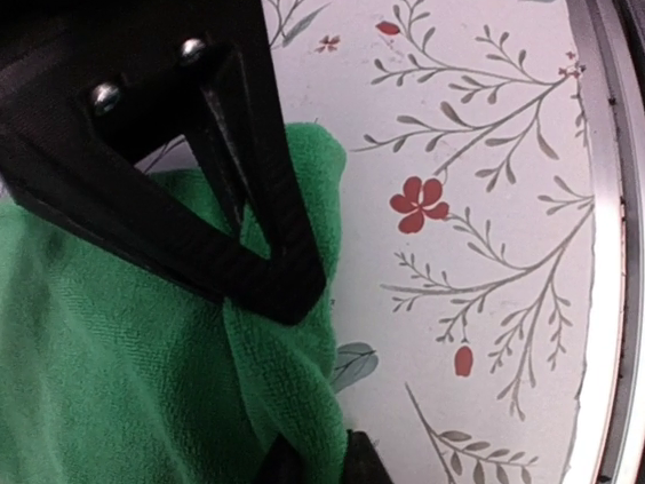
Check whether the distance from the camera to the spot at [568, 116] is below 24 centimetres. Yes
camera distance: the spot at [401, 296] less than the spot at [272, 39]? Yes
How far do you reckon the spot at [272, 39] is from the spot at [261, 412]? Reply in plain English. The real-world distance between the spot at [272, 39] and the spot at [261, 412] is approximately 14.9 centimetres.
Is the camera more than 20 centimetres away from the spot at [642, 260]? No
What is the distance between the spot at [503, 332] and the spot at [568, 116], measured point to point? Reply in plain English. Going straight from the spot at [503, 332] to the spot at [568, 116] covers 7.8 centimetres.
